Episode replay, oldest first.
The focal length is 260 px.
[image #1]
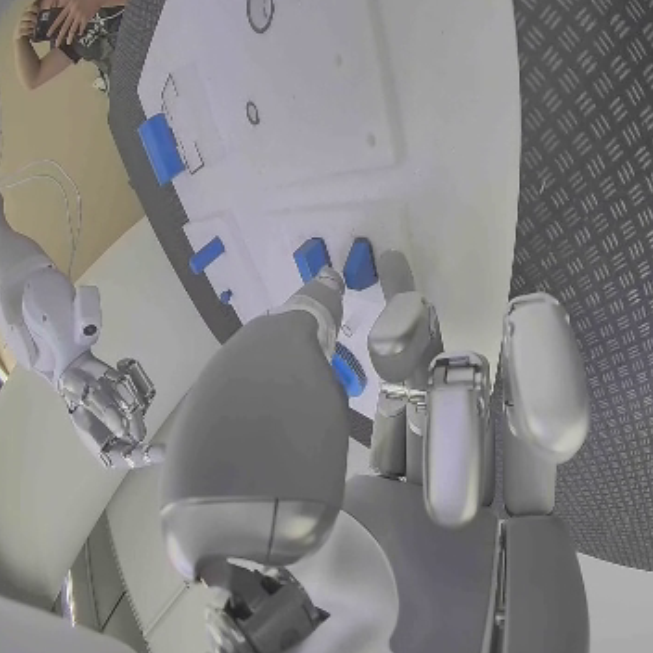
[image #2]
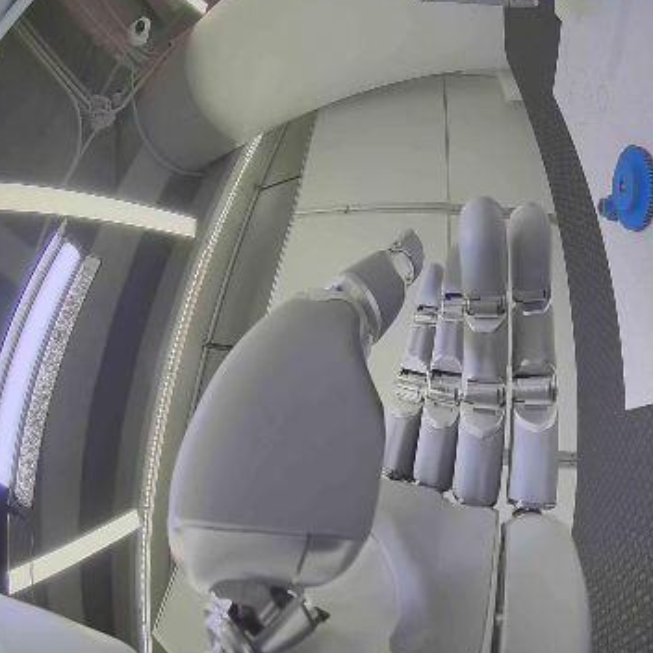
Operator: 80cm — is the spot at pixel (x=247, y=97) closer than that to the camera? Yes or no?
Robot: no
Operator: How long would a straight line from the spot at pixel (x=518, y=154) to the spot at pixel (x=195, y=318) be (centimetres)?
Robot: 218.7
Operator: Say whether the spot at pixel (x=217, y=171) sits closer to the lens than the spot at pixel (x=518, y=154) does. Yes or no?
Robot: no
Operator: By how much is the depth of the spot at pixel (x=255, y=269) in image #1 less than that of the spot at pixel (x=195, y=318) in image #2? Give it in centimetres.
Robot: 145.6
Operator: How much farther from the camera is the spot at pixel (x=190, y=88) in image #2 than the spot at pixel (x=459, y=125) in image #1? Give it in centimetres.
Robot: 114.7
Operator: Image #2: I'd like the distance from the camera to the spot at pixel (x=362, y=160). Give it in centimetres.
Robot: 132.3
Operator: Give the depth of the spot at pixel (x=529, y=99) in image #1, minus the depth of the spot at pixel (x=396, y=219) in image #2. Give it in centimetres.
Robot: -109.7
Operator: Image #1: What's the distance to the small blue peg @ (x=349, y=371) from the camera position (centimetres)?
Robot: 22.5
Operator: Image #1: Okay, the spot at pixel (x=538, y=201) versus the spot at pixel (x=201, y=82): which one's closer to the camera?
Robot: spot at pixel (x=538, y=201)
